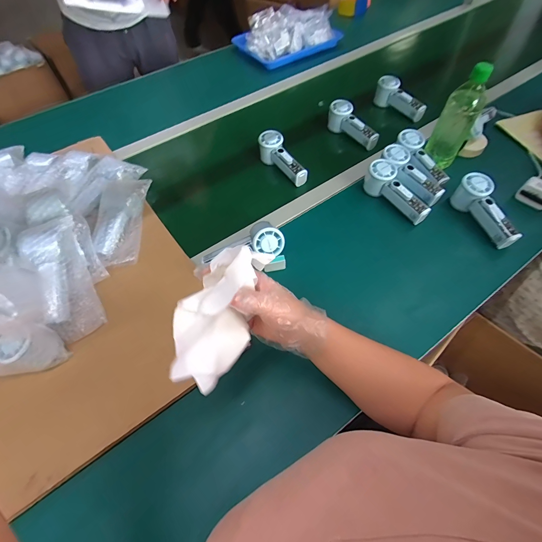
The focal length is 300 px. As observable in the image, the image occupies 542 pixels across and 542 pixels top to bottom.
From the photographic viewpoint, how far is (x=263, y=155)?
71.3 centimetres

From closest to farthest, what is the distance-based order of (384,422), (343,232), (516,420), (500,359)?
(516,420)
(384,422)
(343,232)
(500,359)

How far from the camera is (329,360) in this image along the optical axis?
0.39 meters

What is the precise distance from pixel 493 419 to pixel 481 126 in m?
0.65

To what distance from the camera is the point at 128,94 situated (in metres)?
1.18

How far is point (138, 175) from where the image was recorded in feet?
2.20

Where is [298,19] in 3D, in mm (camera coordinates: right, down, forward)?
(92, -828, 984)

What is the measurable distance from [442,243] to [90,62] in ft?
4.75

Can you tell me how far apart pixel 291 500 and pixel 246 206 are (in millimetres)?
1311

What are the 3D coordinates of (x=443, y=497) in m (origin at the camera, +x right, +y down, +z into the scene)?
(0.124, 0.163, 0.214)

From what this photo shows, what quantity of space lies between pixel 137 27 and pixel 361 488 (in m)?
1.49

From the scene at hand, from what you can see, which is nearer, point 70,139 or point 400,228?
point 400,228

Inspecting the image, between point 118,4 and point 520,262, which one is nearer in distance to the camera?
point 520,262

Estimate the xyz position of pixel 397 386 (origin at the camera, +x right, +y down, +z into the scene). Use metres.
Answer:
(0.159, 0.145, 0.373)

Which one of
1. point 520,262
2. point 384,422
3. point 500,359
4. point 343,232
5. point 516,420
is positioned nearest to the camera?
point 516,420

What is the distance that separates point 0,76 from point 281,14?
1.46 meters

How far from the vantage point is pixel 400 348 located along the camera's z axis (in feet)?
2.41

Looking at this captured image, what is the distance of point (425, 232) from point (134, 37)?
1268 millimetres

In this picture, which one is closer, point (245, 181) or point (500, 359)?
point (500, 359)

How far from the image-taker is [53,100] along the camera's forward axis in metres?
1.63

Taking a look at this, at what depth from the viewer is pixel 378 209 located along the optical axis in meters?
0.65

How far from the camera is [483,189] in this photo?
1.841ft

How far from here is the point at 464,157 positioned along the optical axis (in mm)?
702
